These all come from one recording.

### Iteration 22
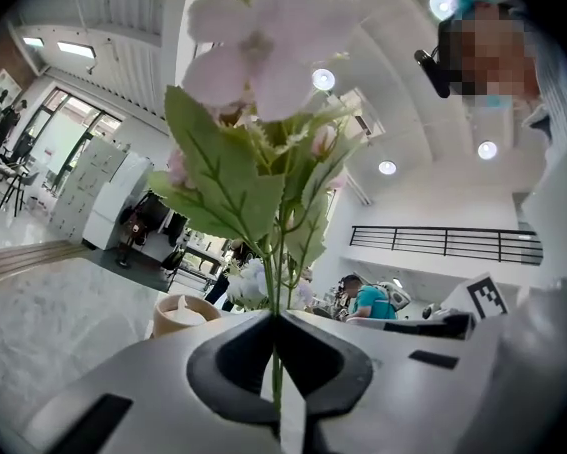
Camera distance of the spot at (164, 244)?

7.7 feet

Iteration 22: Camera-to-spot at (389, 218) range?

15.8 feet


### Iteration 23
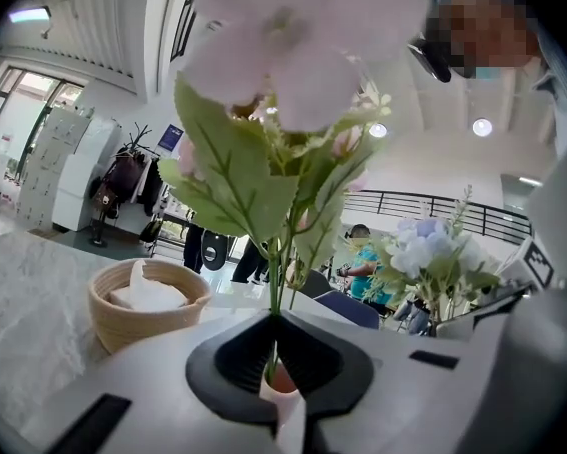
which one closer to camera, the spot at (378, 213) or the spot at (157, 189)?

the spot at (157, 189)

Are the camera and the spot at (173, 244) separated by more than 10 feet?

no

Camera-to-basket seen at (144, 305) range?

0.5 feet

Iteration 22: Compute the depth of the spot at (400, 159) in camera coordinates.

14.5 feet

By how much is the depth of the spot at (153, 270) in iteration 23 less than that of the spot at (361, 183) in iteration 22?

17.8 feet

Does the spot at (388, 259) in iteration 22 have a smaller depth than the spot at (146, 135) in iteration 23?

no

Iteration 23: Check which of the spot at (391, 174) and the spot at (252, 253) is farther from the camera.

the spot at (391, 174)

